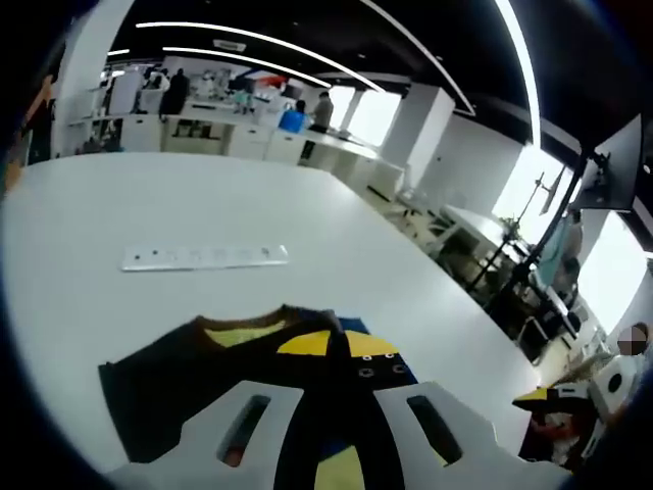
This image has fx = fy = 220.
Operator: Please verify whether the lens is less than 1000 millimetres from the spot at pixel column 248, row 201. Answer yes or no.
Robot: Yes.
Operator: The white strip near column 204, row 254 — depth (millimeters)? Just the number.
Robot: 300
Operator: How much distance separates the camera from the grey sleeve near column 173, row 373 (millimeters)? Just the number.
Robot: 141
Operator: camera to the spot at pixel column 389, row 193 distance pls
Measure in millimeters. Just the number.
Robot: 3267
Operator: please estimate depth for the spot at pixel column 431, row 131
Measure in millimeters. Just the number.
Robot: 3545
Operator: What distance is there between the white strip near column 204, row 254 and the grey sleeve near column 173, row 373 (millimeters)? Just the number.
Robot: 200
